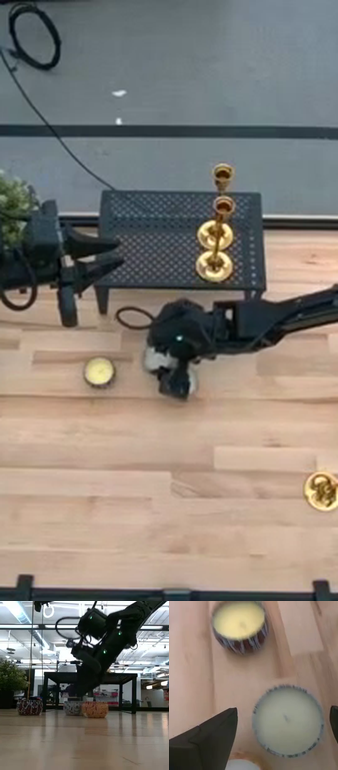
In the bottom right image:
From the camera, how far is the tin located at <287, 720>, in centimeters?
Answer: Around 13.0 cm
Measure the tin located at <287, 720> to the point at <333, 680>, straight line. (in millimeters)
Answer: Around 78 mm
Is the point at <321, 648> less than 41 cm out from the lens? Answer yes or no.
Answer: Yes
